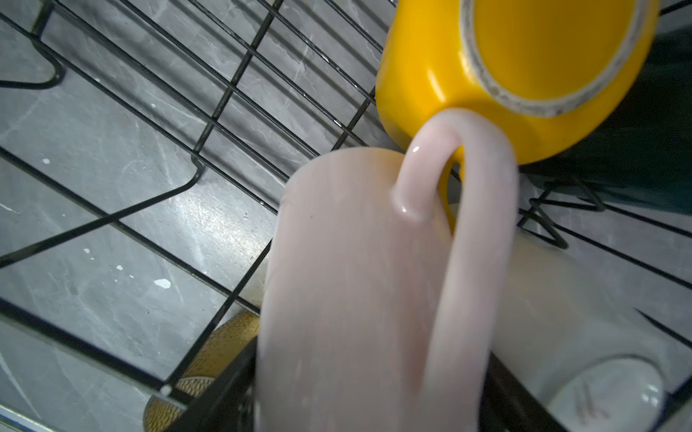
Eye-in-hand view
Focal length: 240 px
the upturned yellow mug at (525, 74) range from camera: 7 cm
closer to viewer point (599, 170) vs point (518, 118): Point (518, 118)
point (179, 320) depth estimate: 22 cm
direct distance point (518, 118)–the upturned yellow mug at (525, 74): 1 cm
point (553, 291) camera distance: 9 cm
depth to point (408, 180): 8 cm
estimated depth of point (139, 306): 22 cm
point (92, 334) distance from viewpoint: 22 cm
